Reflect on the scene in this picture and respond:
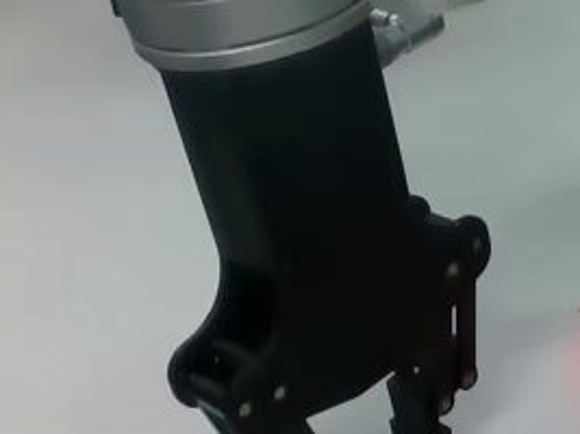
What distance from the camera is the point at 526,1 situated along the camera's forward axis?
60.7 centimetres

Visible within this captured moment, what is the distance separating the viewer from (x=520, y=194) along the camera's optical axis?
0.49 m

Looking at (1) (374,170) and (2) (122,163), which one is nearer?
(1) (374,170)

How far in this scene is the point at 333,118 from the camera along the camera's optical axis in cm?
27.9

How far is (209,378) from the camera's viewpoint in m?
0.31

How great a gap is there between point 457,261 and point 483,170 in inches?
7.31

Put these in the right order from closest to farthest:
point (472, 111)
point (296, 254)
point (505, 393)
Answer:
point (296, 254) < point (505, 393) < point (472, 111)

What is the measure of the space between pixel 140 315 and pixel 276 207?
0.21 m

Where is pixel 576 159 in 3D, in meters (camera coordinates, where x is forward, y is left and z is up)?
(0.496, -0.110, 0.022)

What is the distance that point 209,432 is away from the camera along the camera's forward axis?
0.42 metres

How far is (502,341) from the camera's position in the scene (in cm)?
42.4

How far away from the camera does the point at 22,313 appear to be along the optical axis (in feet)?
1.62

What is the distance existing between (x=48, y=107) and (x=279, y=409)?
34.3 cm

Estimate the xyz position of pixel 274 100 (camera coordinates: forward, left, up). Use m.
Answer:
(0.271, 0.003, 0.024)

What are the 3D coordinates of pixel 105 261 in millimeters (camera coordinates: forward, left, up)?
(509, 69, -17)

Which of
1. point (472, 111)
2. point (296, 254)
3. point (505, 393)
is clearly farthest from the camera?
point (472, 111)

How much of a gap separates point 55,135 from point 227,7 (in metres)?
0.35

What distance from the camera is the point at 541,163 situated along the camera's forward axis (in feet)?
1.64

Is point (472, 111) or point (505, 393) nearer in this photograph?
point (505, 393)

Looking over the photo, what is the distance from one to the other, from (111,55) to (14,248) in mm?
149

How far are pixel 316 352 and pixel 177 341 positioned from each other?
165 mm

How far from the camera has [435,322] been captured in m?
0.33

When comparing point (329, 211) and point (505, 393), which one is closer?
point (329, 211)
